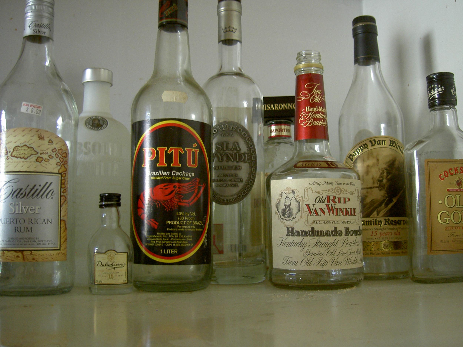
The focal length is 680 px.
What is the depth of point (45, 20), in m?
0.718
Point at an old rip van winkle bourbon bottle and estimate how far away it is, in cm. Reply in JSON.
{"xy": [313, 198], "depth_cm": 69.3}
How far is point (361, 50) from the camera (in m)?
0.845
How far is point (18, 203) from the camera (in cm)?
67.6
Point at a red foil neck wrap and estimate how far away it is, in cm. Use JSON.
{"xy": [310, 107], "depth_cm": 73.6}
